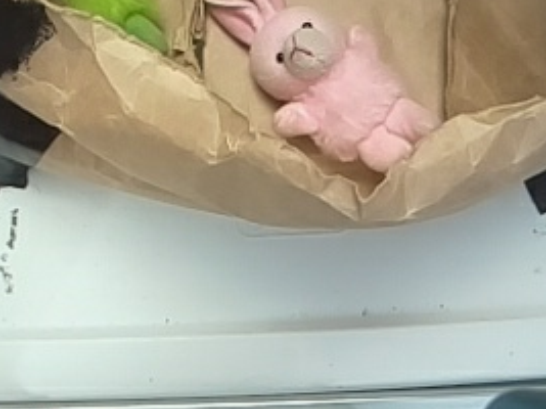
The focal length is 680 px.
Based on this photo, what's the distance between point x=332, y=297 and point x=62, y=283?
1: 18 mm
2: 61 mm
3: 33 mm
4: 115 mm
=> 4
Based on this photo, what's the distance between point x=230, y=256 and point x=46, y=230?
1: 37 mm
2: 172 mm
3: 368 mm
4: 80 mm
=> 4
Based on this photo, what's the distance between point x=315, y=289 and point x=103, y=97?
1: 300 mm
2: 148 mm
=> 2
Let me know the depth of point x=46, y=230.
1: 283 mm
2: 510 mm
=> 1
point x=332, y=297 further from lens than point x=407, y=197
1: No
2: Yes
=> 2
